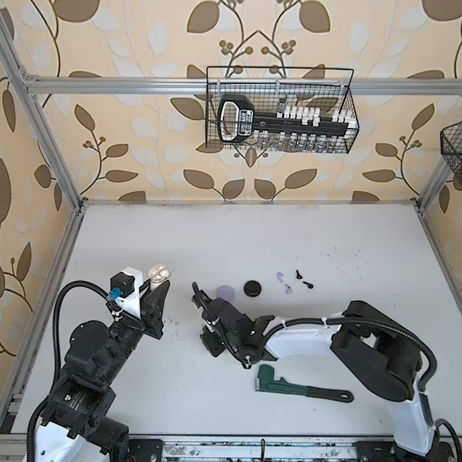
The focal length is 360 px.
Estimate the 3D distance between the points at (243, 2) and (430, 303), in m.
0.884
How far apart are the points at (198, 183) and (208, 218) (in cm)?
11.9
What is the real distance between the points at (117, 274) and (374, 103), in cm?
81.8
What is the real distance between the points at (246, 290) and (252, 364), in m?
0.318
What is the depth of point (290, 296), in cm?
100.3
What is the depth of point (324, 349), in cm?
54.2
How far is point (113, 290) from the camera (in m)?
0.575
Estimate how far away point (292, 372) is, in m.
0.858
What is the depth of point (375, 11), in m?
0.812
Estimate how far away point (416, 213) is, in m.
1.211
